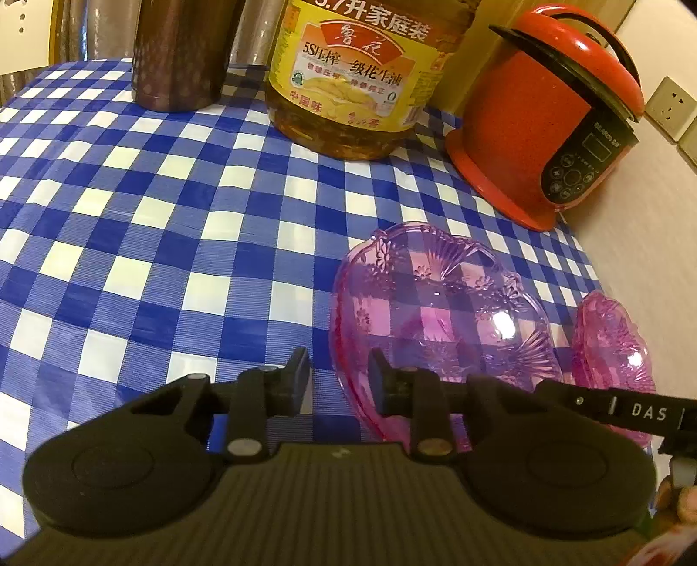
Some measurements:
### What distance separates the spot at x=284, y=388 from the camera?
1: 29.4 cm
2: 16.9 cm
3: 5.6 cm
4: 9.7 cm
4: 9.7 cm

### Can you tell how far the spot at x=321, y=162 is from the camera?
1: 30.1 cm
2: 58.8 cm
3: 15.4 cm
1: 30.1 cm

### What's the camera depth reading for the spot at x=598, y=273?
1: 39.3 cm
2: 23.0 cm
1: 39.3 cm

### Range to the spot at x=121, y=274?
1: 63.0 cm
2: 120.1 cm
3: 33.0 cm
4: 17.3 cm
4: 17.3 cm

### Estimate the distance between the camera and the spot at x=261, y=232.
1: 9.7 cm
2: 14.9 cm
3: 35.2 cm
4: 22.9 cm
4: 22.9 cm

